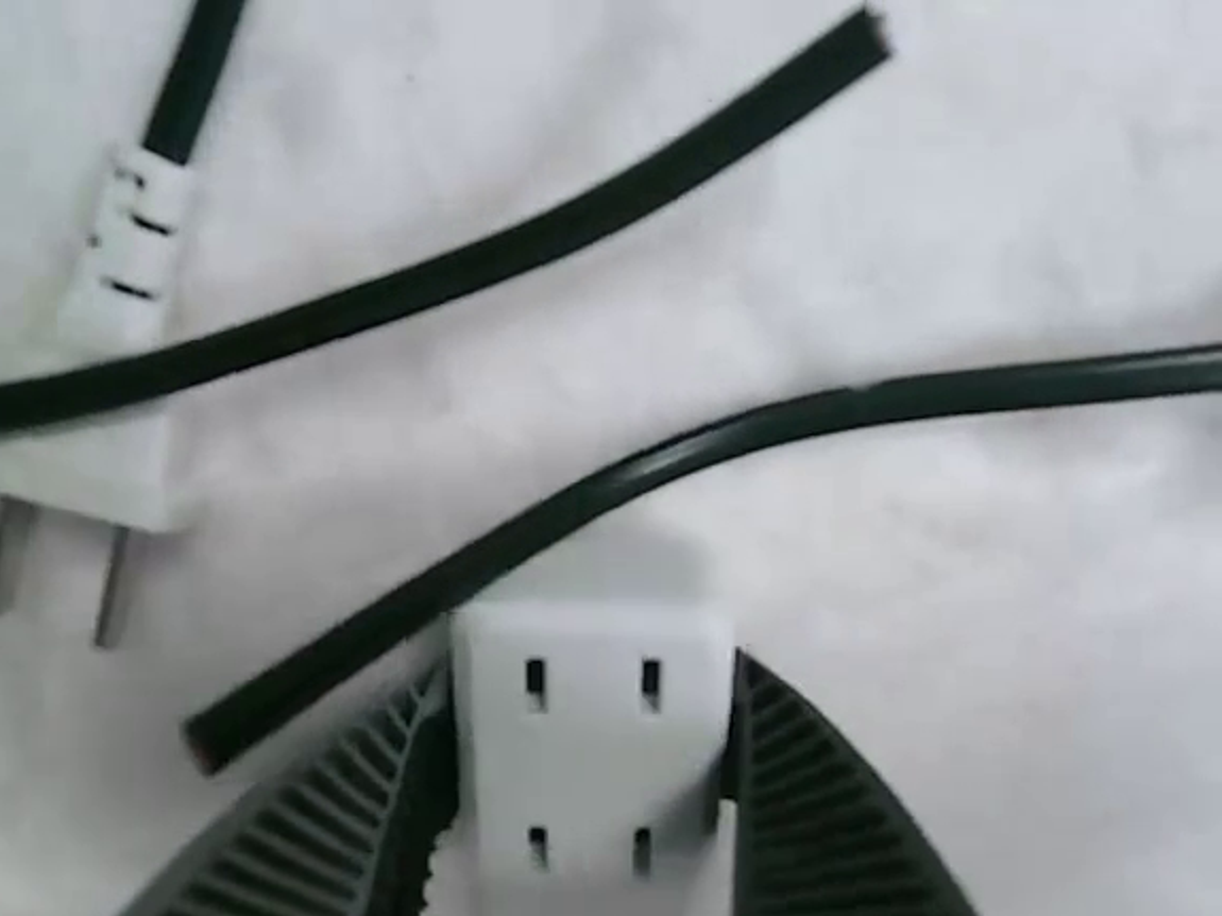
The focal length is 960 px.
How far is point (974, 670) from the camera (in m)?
0.128
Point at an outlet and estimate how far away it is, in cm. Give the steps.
Pixel: (596, 657)
Opposite edges: (464, 743), (723, 743)
Size in pixels = 723 − 464 = 259 px
Physical size ≈ 2.9 cm
Depth = focal length × physical size ÷ size in pixels = 960 × 2.9 ÷ 259 = 10.7 cm
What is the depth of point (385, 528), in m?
0.121
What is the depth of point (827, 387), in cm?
11.5
